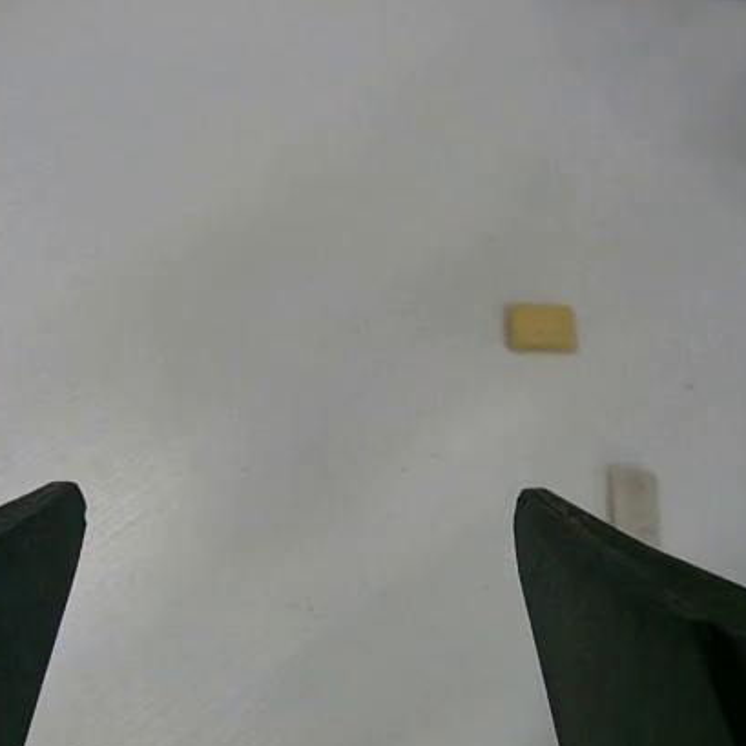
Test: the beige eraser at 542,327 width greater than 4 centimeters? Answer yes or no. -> No
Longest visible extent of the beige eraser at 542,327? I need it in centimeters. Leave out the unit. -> 3.6
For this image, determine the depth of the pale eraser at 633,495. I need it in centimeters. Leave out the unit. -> 34.3
